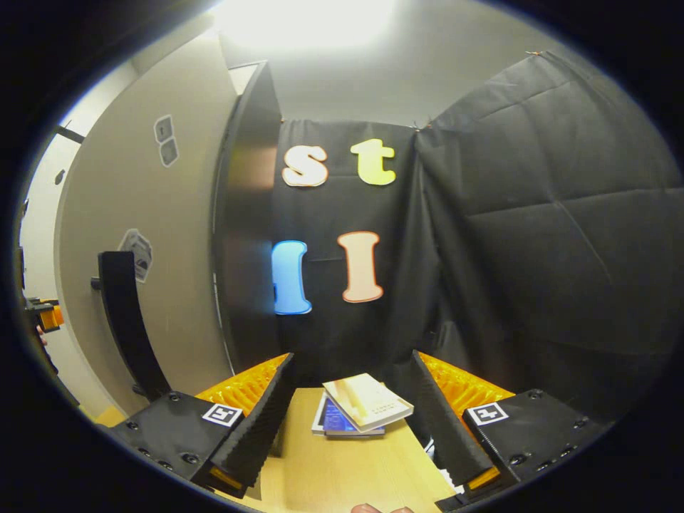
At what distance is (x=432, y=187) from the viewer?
0.853m

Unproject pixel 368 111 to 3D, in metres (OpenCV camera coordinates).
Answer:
(0.123, -0.862, 0.953)

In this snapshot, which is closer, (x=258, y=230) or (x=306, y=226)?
(x=258, y=230)

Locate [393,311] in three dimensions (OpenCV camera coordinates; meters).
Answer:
(0.212, 0.258, 0.890)

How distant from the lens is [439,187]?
2.614 feet

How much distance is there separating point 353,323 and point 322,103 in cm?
120.3

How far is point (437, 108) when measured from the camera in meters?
0.958

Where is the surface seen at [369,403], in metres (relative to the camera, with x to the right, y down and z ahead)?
(0.071, 0.471, 0.511)

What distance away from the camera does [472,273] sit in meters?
0.657

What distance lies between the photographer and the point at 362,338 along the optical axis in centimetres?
84.8

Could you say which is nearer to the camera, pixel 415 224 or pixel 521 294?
pixel 521 294

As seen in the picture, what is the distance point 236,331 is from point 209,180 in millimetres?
260

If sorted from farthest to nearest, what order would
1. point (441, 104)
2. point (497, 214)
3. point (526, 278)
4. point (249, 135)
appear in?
1. point (441, 104)
2. point (497, 214)
3. point (526, 278)
4. point (249, 135)

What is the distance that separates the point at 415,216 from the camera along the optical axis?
91.6 cm

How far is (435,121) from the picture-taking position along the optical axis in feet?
2.578

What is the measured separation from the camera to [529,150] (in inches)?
14.08

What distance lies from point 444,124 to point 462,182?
1.154 feet

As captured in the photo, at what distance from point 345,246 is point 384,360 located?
0.578 meters

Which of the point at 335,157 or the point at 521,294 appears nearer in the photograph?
the point at 521,294

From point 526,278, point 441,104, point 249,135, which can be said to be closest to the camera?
point 249,135

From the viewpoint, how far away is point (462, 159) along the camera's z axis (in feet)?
2.079

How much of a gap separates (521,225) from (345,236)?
0.605 metres

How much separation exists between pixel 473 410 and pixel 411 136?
1213mm
